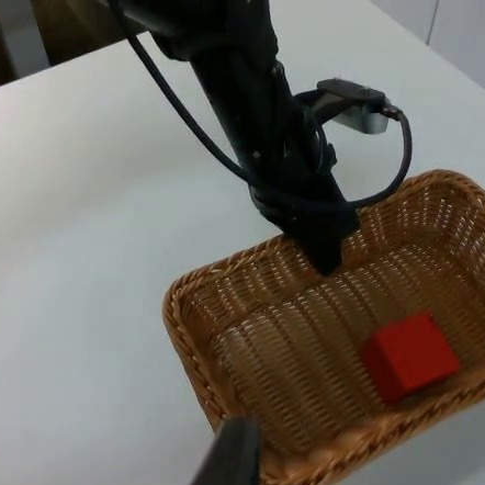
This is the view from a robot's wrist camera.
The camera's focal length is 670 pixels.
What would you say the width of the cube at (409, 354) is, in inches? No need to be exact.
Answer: 3 inches
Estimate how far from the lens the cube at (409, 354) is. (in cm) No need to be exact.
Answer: 50 centimeters
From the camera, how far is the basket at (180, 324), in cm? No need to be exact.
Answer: 51 centimeters
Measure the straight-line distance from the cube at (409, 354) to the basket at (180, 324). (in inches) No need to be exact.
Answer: 7 inches
